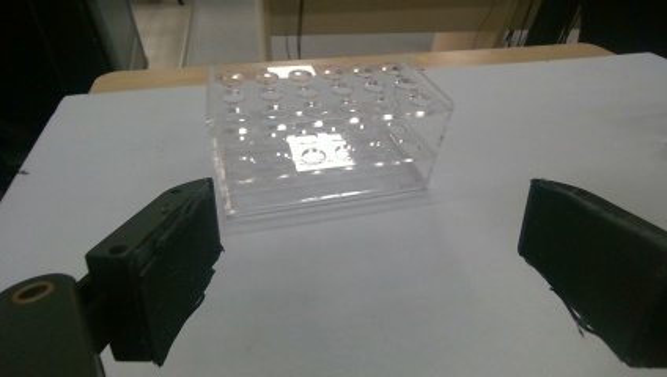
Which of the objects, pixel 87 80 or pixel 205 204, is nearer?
pixel 205 204

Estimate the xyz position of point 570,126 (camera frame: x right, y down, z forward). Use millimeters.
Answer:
(248, -65, 354)

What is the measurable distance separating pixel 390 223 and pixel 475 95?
23.9 cm

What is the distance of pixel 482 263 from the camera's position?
219mm

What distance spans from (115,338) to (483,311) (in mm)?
187

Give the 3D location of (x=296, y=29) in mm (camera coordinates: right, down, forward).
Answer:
(-157, -686, 1463)

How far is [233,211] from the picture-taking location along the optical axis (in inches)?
9.36

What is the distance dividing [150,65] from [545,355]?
228.7 centimetres

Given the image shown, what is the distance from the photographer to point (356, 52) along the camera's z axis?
223.3 centimetres

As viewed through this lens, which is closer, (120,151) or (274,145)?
(274,145)

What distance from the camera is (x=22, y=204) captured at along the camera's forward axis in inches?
9.16

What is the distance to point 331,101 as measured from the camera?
22.3cm

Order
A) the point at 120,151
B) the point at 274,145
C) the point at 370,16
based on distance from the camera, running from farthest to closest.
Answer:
the point at 370,16 → the point at 120,151 → the point at 274,145

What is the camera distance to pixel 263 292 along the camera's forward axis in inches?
7.64

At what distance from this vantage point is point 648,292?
6.3 centimetres

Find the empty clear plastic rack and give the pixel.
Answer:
[326, 132]

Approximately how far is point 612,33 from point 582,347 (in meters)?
1.415

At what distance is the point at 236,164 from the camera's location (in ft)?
0.704
